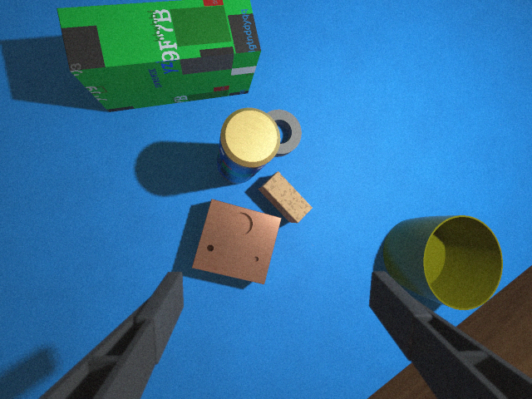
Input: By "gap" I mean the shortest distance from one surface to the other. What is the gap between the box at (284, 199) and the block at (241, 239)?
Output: 1 cm.
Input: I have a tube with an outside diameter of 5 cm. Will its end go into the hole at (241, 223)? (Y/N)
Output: N.
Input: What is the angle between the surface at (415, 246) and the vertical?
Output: 1 deg.
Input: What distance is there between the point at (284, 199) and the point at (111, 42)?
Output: 23 cm.
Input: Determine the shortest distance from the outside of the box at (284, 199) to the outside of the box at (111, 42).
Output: 12 cm.
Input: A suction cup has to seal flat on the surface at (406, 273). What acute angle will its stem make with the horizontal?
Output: 2 deg.
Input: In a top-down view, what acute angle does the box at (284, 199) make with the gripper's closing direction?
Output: 45 deg.
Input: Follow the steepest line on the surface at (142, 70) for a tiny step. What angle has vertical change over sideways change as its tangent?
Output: 90 deg.
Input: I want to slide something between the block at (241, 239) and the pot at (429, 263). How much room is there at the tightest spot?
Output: 16 cm.
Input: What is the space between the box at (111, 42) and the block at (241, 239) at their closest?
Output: 13 cm.
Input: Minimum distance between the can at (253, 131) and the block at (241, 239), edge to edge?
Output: 3 cm.
